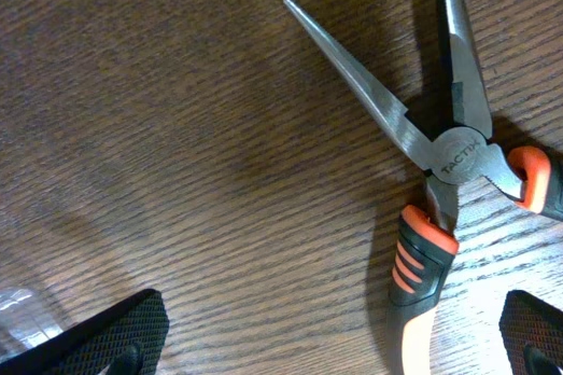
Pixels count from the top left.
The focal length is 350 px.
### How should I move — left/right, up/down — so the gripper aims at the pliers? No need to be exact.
Shift it 58 millimetres to the right and 30 millimetres up.

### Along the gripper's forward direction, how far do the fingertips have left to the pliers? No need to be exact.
Estimated 12 millimetres.

